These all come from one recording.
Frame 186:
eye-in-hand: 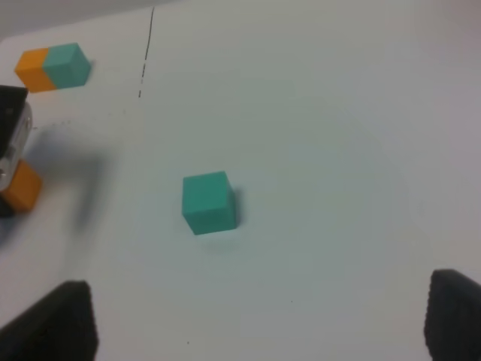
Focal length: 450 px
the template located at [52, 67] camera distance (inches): 23.0
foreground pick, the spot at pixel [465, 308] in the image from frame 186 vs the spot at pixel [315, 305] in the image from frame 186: spot at pixel [465, 308] in the image from frame 186
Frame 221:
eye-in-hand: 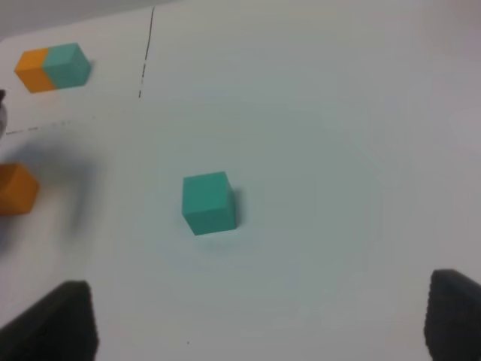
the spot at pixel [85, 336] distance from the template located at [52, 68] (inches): 21.5
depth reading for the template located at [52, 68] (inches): 23.0
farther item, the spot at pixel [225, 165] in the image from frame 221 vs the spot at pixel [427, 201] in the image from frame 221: spot at pixel [225, 165] in the image from frame 221
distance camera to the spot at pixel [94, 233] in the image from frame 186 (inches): 17.7
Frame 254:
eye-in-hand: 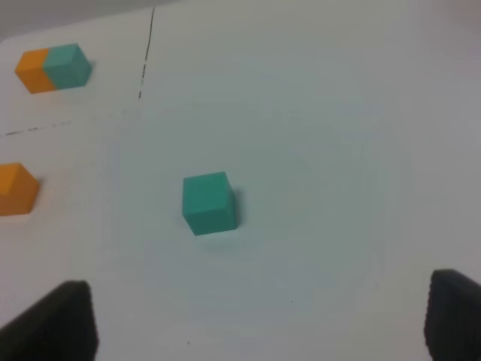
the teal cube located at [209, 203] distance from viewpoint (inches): 15.8
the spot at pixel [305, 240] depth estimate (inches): 15.7
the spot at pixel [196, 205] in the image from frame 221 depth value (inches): 15.8
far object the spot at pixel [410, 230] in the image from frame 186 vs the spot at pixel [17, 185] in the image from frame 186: spot at pixel [17, 185] in the image from frame 186
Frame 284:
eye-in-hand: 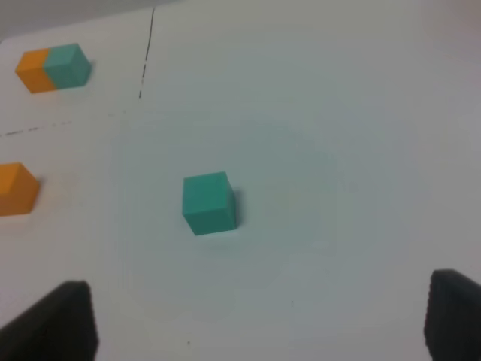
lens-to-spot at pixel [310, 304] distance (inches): 14.3
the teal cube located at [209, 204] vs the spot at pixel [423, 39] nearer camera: teal cube located at [209, 204]
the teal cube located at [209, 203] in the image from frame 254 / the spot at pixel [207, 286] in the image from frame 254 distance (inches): 2.8
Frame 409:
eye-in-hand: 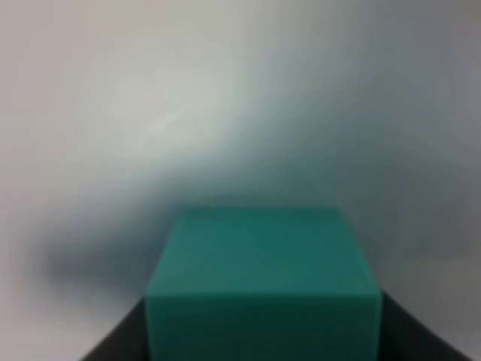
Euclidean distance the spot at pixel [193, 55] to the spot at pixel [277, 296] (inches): 2.3
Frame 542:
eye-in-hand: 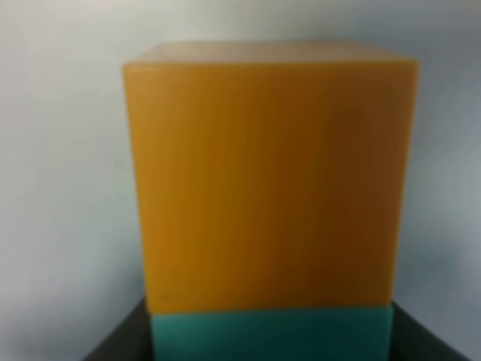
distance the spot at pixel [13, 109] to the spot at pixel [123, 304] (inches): 2.2
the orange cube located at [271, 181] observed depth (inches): 2.9
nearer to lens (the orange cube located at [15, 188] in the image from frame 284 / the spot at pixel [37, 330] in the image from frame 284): spot at pixel [37, 330] in the image from frame 284
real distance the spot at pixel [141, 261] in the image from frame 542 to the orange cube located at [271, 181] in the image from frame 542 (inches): 2.2
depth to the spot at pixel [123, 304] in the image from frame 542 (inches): 4.8
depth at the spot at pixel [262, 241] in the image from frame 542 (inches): 3.1
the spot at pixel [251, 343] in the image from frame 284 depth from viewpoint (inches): 13.9
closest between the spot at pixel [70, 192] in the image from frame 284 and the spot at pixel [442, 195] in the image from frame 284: spot at pixel [442, 195] in the image from frame 284
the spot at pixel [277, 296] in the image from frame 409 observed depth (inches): 3.4
